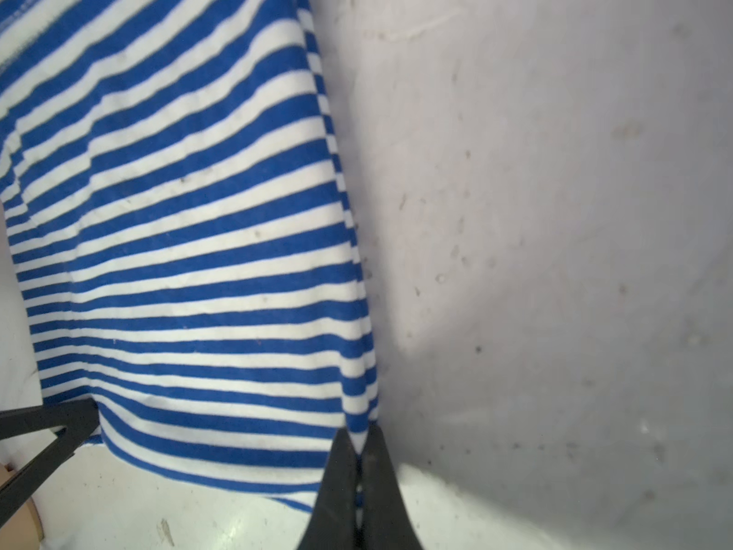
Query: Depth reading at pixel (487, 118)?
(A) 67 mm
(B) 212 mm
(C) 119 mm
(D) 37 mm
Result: A
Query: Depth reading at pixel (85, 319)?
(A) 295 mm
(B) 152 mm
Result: B
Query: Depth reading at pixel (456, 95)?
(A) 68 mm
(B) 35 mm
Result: A
